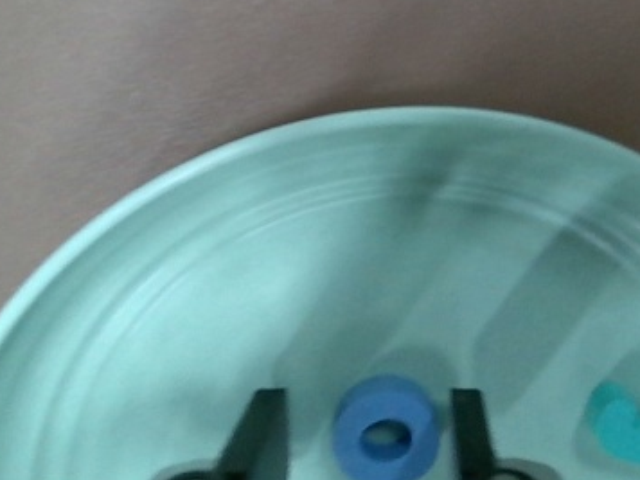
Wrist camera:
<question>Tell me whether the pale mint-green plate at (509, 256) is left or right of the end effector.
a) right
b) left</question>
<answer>a</answer>
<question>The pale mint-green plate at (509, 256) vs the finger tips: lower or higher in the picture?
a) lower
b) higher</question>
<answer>b</answer>
